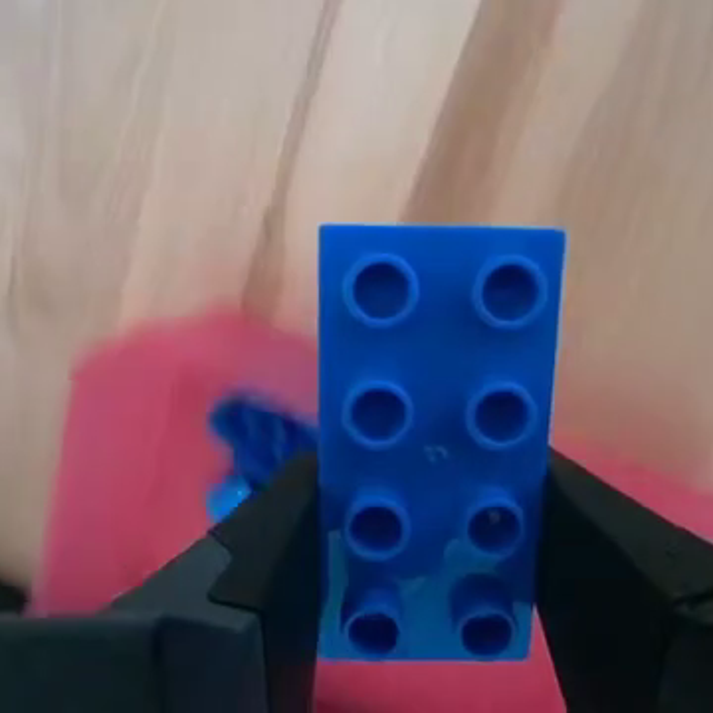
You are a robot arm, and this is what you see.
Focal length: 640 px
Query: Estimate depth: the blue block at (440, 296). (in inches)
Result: 3.3
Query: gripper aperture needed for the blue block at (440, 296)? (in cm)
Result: 3.1
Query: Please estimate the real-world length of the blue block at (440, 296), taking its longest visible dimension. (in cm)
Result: 6.1
